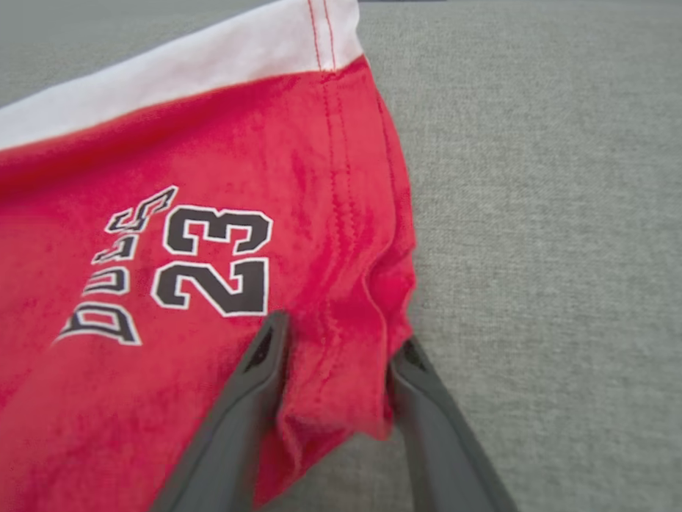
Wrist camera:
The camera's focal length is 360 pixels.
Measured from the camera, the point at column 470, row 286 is 9.9 cm away.
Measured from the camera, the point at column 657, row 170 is 11.5 cm away.
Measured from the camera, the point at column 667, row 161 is 11.7 cm away.
